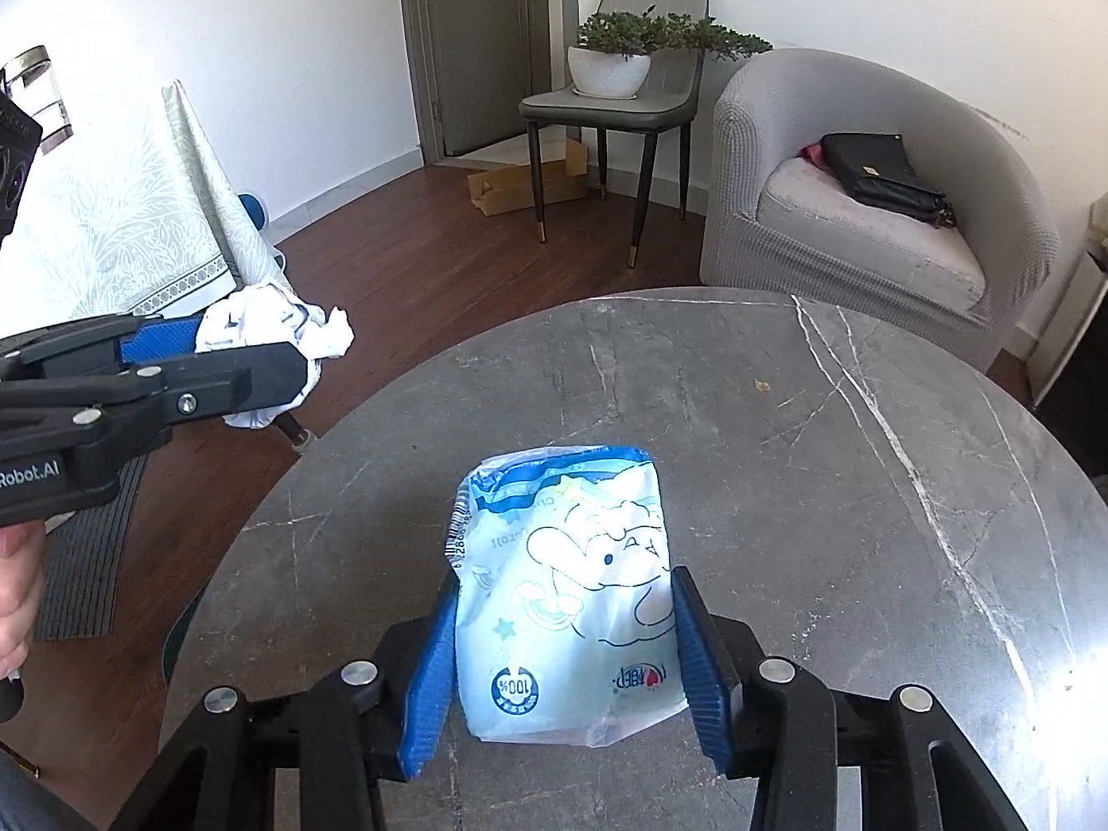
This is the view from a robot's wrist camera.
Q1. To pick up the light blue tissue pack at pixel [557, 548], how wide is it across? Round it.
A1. 5 centimetres

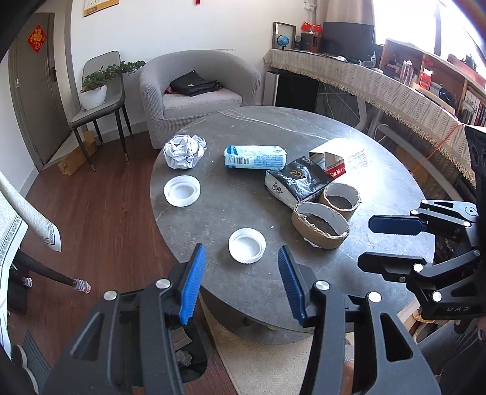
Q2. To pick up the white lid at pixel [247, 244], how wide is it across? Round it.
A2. 3 centimetres

